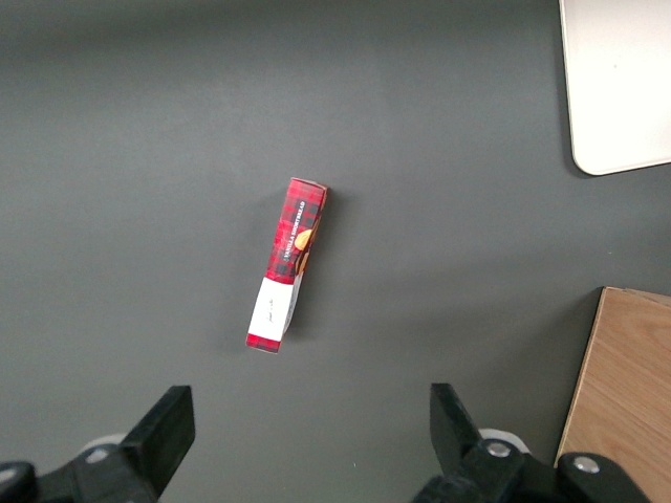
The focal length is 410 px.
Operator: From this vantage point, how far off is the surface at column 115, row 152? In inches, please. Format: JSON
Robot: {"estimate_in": 21.2}
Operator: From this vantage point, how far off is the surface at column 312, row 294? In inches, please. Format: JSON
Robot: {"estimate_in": 22.4}
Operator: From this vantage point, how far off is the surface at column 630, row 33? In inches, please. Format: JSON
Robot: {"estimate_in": 19.8}
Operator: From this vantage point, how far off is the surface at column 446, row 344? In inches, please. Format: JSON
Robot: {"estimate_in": 22.8}
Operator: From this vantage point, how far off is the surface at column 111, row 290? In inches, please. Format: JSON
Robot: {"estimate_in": 22.4}
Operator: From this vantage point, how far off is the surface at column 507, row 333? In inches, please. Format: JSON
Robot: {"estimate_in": 22.6}
